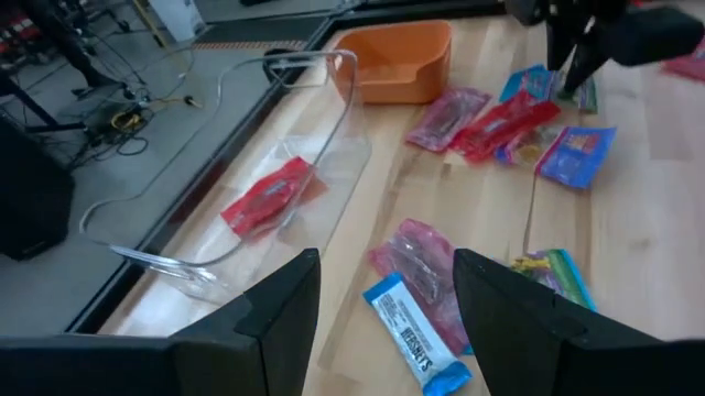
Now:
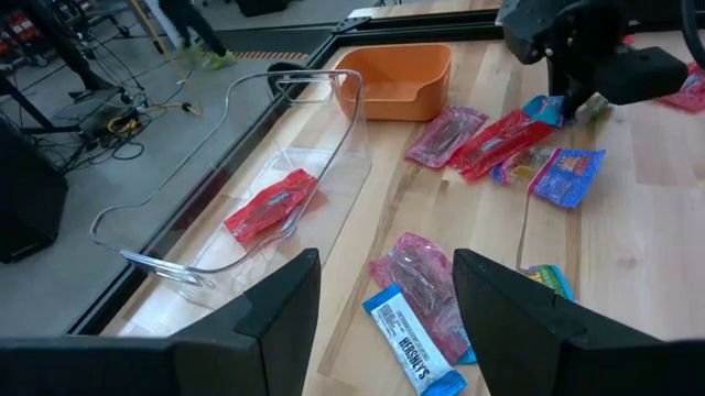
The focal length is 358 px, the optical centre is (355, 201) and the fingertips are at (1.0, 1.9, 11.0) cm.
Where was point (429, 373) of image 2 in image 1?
[432, 364]
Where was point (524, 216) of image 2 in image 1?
[531, 198]
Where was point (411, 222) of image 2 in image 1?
[412, 208]
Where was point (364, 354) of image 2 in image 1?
[365, 346]
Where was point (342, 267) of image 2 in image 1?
[341, 257]
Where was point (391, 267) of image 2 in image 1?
[392, 255]
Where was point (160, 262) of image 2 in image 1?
[155, 257]
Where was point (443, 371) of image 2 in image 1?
[447, 362]
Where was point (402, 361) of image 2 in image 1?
[404, 352]
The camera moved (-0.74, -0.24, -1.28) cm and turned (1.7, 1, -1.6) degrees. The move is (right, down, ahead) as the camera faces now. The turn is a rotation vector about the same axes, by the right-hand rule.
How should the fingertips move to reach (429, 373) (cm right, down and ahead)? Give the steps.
In image 1: (432, 364)
Lens distortion: small
Corrected for the turn = (432, 364) rotated by (-1.7, -1, 1.6) degrees = (422, 378)
Parallax in x = 422 − 429 = -7 px, too small to triangulate
Estimated depth ≈ 24.2 cm
Right of the camera = (x − centre x) × depth / focal length = (429 − 355) × 24.2 / 358 = 5.0 cm
Down from the camera = (y − centre y) × depth / focal length = (373 − 201) × 24.2 / 358 = 11.6 cm
From the fingertips = (right, down, depth) − fingertips = (5.0, 11.6, 24.2) − (1.0, 1.9, 11.0) = (4.0, 9.7, 13.2) cm
Is that point where the fingertips would close? no
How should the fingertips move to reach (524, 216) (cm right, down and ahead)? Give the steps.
In image 1: (531, 198)
Lens distortion: small
Corrected for the turn = (531, 198) rotated by (-1.7, -1, 1.6) degrees = (523, 213)
Parallax in y = 213 − 216 = -3 px, too small to triangulate
Estimated depth ≈ 32.7 cm
Right of the camera ≈ 15.6 cm
Down from the camera ≈ 1.4 cm
From the fingertips = (right, down, depth) − fingertips = (15.6, 1.4, 32.7) − (1.0, 1.9, 11.0) = (14.6, -0.5, 21.7) cm
Is that point where the fingertips would close? no
